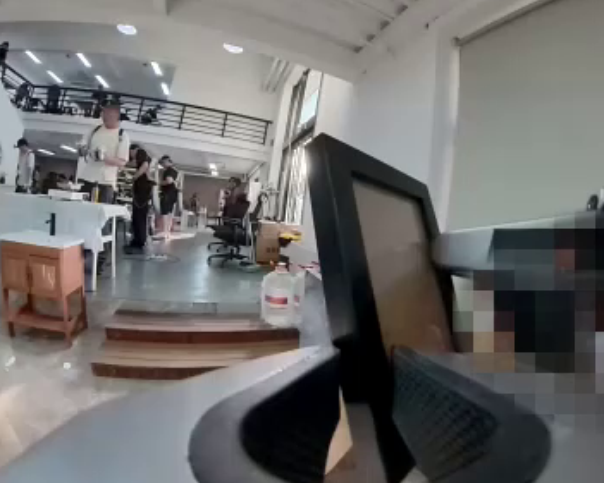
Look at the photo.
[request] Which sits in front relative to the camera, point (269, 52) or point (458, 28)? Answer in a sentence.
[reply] Point (458, 28) sits closer.
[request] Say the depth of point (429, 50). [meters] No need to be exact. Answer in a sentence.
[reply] It's 1.4m away.
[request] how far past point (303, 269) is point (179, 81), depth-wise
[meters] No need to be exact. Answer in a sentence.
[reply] I'd say 4.1m.
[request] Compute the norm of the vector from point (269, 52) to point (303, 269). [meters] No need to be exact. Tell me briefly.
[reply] Estimated: 2.1m.
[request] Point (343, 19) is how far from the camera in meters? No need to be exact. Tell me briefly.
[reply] Approximately 1.8m.
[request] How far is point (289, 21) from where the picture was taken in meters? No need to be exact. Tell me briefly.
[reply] Somewhere near 2.0m.
